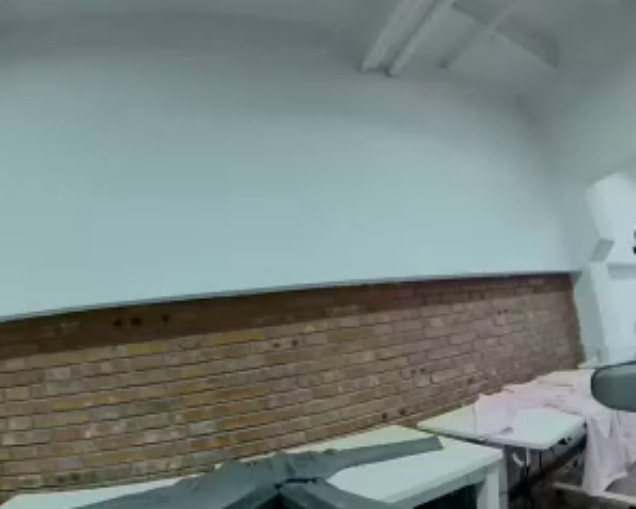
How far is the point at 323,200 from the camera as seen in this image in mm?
1512

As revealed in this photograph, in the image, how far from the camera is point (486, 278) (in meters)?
1.997

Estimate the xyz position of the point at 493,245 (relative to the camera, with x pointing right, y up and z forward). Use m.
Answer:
(1.056, 0.082, 1.910)

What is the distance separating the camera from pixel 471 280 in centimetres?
193.1

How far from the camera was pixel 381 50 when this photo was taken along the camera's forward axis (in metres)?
1.905

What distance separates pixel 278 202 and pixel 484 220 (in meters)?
1.301

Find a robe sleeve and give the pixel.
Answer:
[198,490]

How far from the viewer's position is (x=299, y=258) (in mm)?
1358

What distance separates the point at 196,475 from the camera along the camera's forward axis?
0.967 meters

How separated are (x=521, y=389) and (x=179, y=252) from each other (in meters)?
1.711

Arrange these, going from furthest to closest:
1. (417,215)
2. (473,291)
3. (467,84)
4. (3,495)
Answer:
(467,84), (473,291), (417,215), (3,495)

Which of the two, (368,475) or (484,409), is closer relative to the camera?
(368,475)

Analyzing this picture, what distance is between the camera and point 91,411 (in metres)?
0.941

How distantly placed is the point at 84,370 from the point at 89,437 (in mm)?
264

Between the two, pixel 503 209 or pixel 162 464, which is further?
pixel 503 209

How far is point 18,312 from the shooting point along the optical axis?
0.857m

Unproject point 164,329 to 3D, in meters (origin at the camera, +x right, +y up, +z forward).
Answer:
(-0.611, -0.284, 1.171)

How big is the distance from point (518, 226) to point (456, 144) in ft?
2.217
